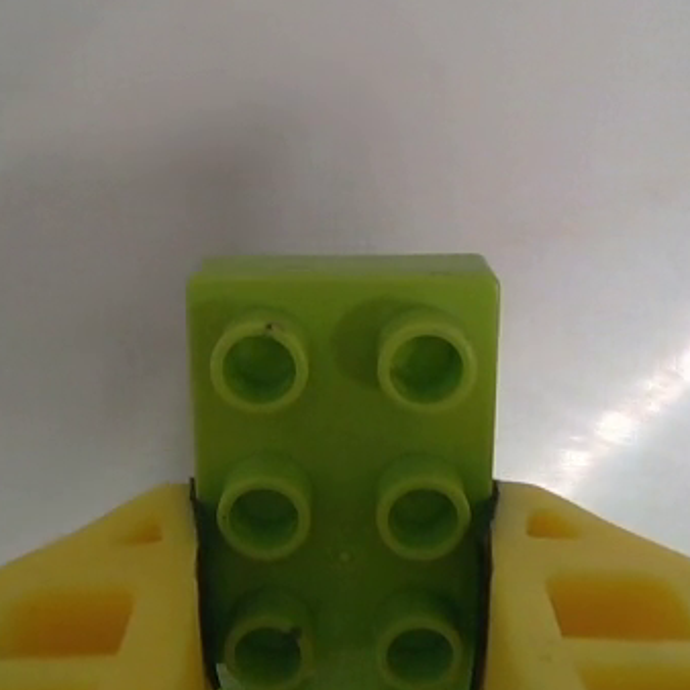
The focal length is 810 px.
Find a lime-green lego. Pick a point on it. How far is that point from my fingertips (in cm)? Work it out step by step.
Where the fingertips would meet: at (347, 536), depth ≈ 9.4 cm
Lime-green lego: at (343, 372), depth ≈ 8.0 cm
Forward = object depth - fingertip depth = 8.0 - 9.4 = -1.4 cm
Right of the fingertips ≈ -0.1 cm
Down from the fingertips ≈ -2.1 cm
Distance = √(forward² + right² + down²) = √((-1.4)² + (-0.1)² + (-2.1)²) = 2.5 cm
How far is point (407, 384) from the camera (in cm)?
7.9
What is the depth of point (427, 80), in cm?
12.3
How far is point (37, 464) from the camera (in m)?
0.124
